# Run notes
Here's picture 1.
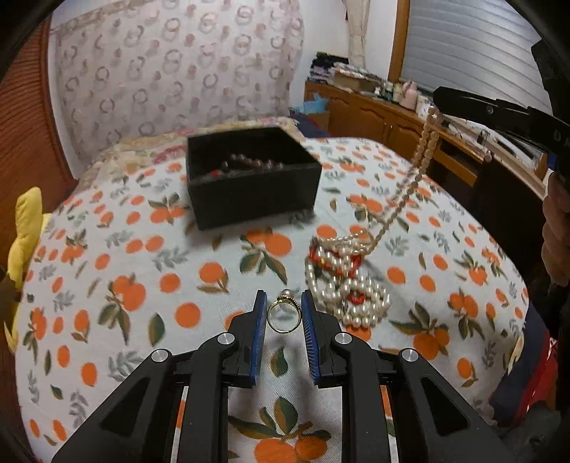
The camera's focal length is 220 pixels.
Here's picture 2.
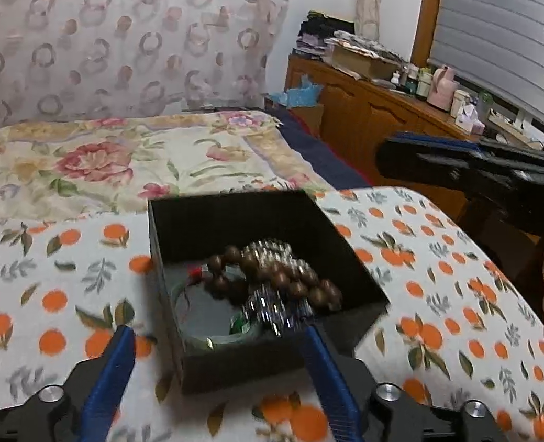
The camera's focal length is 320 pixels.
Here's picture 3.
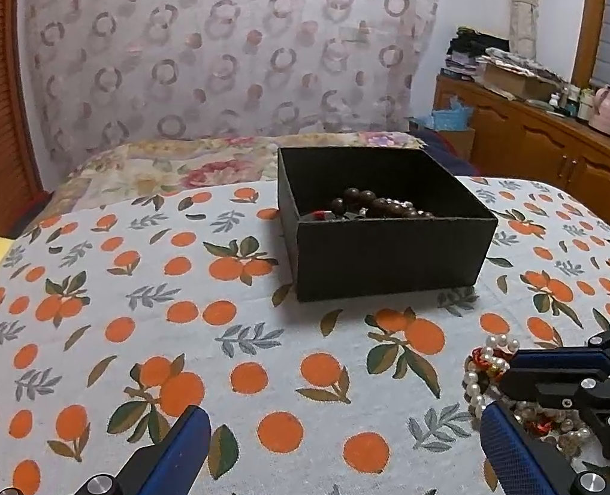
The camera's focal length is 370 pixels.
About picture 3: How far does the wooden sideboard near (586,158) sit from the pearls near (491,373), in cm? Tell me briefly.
About 148.8 cm apart.
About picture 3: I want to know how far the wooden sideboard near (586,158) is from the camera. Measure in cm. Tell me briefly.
114.8 cm from the camera.
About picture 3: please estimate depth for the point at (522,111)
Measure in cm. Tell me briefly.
About 147.3 cm from the camera.
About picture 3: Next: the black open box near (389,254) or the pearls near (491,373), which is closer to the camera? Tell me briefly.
Pretty sure it's the pearls.
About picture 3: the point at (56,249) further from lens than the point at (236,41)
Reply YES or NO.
NO.
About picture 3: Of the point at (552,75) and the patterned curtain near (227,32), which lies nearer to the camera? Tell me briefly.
That would be the point at (552,75).
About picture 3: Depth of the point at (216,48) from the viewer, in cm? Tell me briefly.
It's about 175.9 cm away.
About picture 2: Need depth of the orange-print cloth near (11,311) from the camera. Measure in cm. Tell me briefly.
I'd estimate 17.2 cm.
